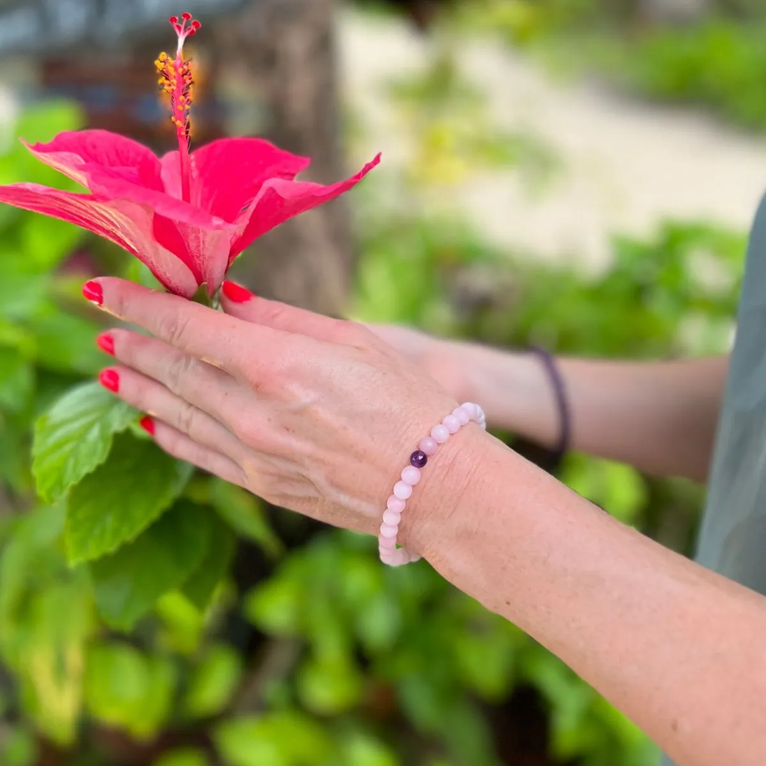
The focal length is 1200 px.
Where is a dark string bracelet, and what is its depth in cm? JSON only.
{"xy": [560, 406], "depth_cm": 60.9}
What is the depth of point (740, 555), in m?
0.478
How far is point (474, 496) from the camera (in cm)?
42.2
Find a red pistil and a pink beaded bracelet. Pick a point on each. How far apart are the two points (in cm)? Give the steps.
Red pistil: at (180, 92), depth ≈ 46.3 cm
Pink beaded bracelet: at (414, 478), depth ≈ 42.5 cm
Difference across the image ≈ 17.1 cm
Depth difference = 46.3 - 42.5 = 3.8 cm
Distance = √(difference across the image² + depth difference²) = √(17.1² + 3.8²) = 17.5 cm
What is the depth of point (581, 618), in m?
0.410
